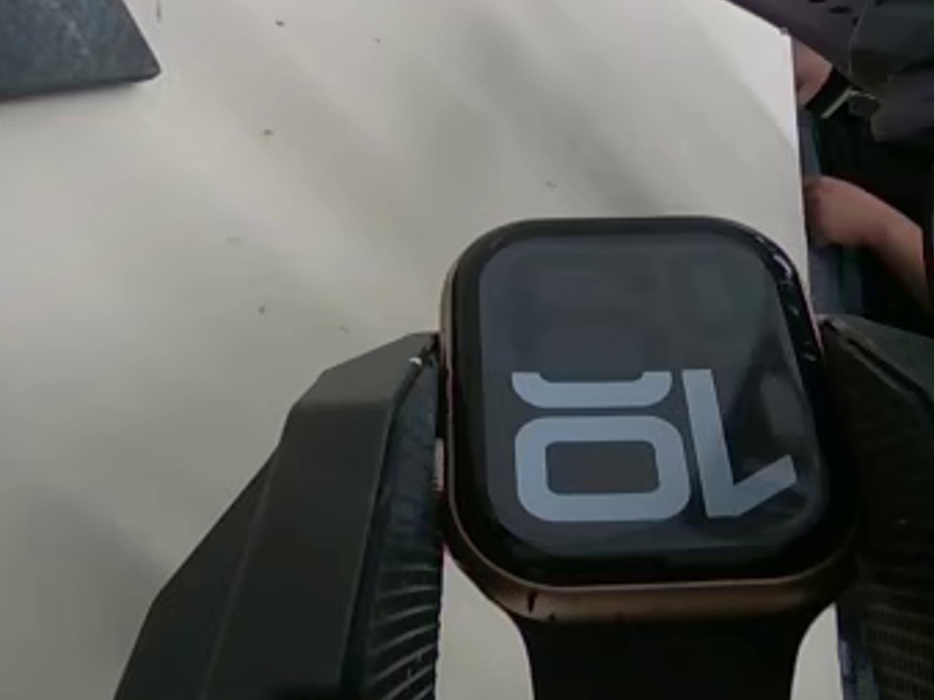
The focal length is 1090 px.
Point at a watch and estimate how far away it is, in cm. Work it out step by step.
Pixel: (646, 478)
Endpoints: (469, 574), (844, 566)
Size in pixels = sqrt((844 - 469)^2 + (574 - 566)^2) = 375 px
Actual size ≈ 2.8 cm
Depth = focal length * actual size / size in pixels = 1090 * 2.8 / 375 = 8.1 cm
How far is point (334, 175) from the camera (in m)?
0.208
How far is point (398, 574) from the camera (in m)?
0.071
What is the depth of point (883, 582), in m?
0.083
